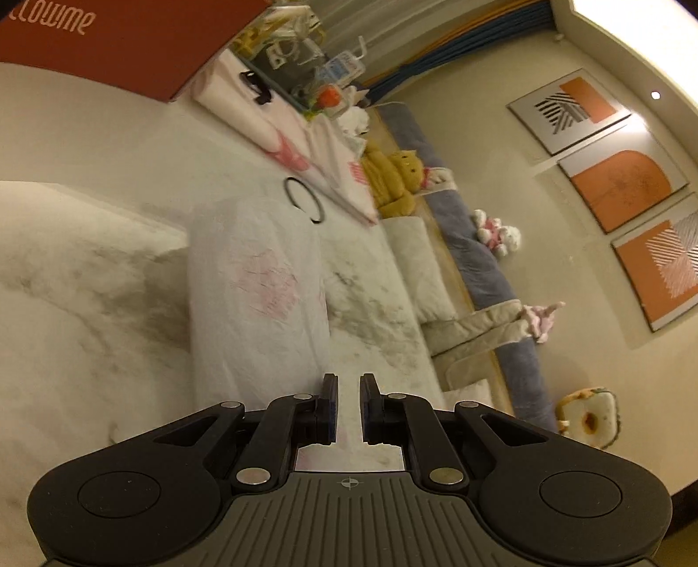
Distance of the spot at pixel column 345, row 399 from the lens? Roughly 0.7 ft.
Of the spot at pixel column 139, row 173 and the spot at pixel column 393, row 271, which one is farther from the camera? The spot at pixel column 393, row 271.
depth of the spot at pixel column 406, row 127 Roughly 5.9 ft.
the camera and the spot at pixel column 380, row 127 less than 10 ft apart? Yes.
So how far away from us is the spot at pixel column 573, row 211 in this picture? Roughly 4.6 ft.
